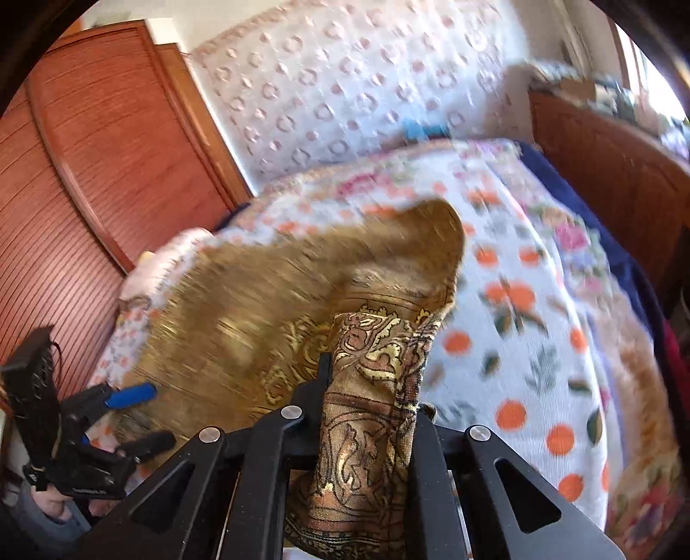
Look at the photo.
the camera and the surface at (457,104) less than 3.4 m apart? Yes
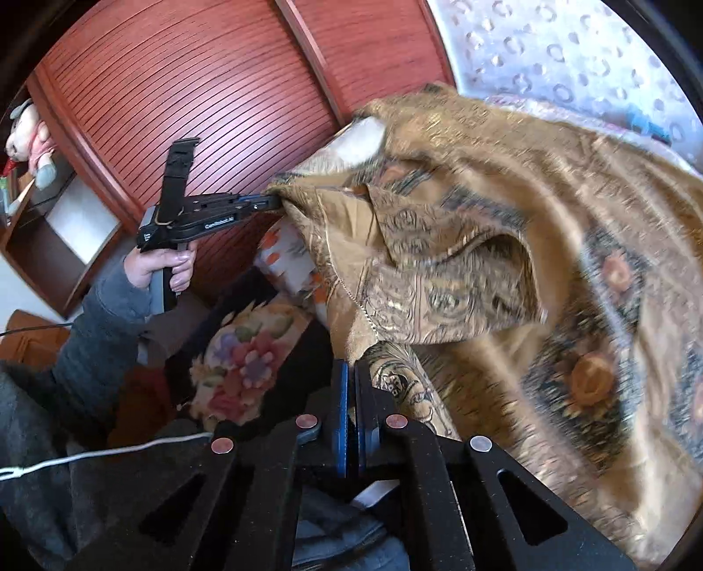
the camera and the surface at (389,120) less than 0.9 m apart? Yes
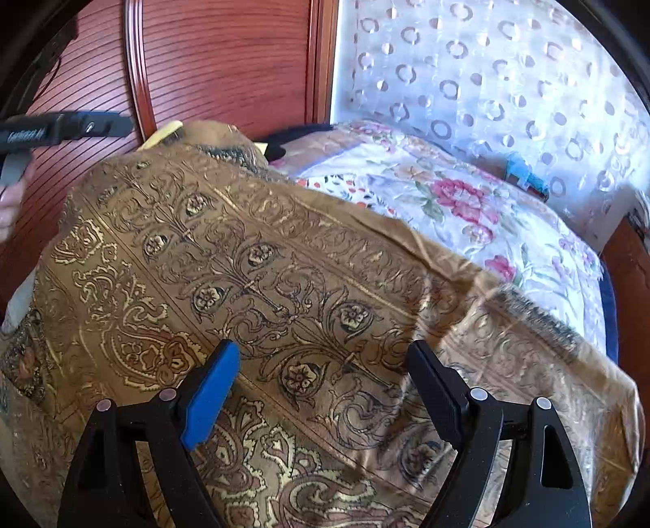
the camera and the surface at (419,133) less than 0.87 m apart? No
